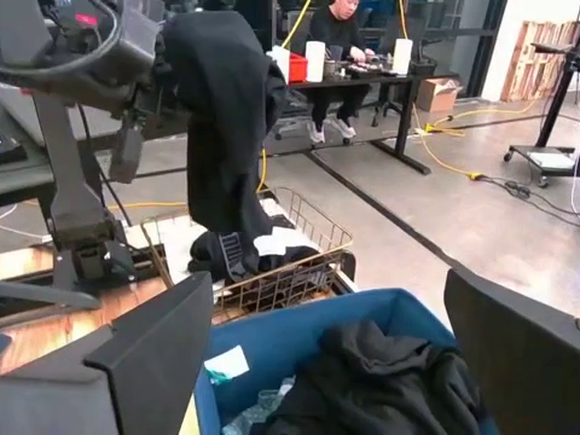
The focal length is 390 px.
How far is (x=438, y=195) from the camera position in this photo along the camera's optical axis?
2866mm

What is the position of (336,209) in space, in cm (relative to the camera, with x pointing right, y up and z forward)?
(31.4, 5.2, 263.4)

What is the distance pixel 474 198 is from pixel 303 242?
2.600 meters

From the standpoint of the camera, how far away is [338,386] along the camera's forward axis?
41.7 centimetres

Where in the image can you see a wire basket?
[297, 266]

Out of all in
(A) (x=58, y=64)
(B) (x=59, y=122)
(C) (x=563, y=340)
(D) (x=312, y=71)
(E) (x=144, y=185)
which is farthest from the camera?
(E) (x=144, y=185)

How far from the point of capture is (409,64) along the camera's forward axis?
2750mm

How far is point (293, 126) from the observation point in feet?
12.077

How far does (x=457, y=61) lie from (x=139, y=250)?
5.093 metres

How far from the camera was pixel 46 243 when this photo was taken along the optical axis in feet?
2.525

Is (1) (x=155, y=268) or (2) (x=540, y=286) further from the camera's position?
(2) (x=540, y=286)

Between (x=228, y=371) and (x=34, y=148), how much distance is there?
34.24 inches

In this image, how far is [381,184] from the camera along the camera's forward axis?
298.2 cm

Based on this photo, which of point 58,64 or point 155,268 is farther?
point 155,268

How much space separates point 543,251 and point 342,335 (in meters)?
2.391

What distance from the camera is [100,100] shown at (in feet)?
1.150

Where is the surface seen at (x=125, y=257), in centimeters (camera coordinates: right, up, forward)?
(-29.6, -7.3, 70.8)

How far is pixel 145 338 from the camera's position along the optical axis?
0.222 feet
